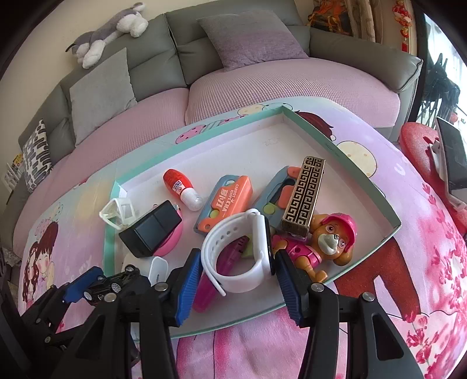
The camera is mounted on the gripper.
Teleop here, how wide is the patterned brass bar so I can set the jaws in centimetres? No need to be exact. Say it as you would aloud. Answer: two centimetres
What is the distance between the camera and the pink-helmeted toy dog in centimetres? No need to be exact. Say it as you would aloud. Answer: twelve centimetres
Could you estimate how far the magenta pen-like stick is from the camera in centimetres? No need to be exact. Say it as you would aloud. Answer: fourteen centimetres
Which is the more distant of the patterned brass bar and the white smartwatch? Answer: the white smartwatch
